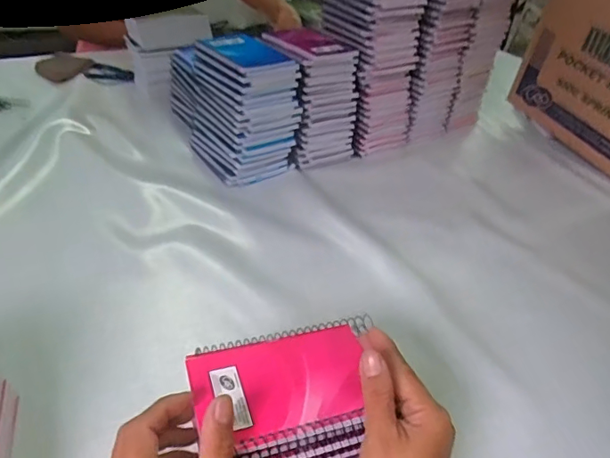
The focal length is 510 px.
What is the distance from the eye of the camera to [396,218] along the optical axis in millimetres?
683

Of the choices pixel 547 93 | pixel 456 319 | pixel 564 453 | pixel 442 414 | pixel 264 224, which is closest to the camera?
pixel 442 414

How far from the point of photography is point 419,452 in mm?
316

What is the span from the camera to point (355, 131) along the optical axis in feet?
2.567

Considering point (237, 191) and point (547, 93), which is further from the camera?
point (547, 93)

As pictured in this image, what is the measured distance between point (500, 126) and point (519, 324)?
54.0 cm

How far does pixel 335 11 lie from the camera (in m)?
0.767

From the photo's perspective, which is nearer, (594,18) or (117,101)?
(594,18)

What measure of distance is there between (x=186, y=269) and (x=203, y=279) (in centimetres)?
2.8

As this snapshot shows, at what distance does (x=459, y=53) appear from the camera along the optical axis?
2.705ft

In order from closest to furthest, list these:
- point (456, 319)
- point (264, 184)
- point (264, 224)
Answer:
point (456, 319), point (264, 224), point (264, 184)

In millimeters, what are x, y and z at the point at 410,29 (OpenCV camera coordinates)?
(153, -288, 738)

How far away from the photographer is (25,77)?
973mm

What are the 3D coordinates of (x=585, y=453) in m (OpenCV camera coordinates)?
(0.228, 0.182, 0.415)

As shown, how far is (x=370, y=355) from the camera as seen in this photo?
0.335 metres

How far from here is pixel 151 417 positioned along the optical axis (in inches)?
11.97

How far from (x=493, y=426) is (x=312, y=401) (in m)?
0.182

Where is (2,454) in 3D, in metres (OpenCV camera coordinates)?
(-0.224, 0.167, 0.377)

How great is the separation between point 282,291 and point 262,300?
0.026m

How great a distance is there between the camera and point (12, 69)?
3.265 feet

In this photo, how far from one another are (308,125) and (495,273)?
0.328m

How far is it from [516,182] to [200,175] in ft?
1.621

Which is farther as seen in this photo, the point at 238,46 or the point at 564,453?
the point at 238,46
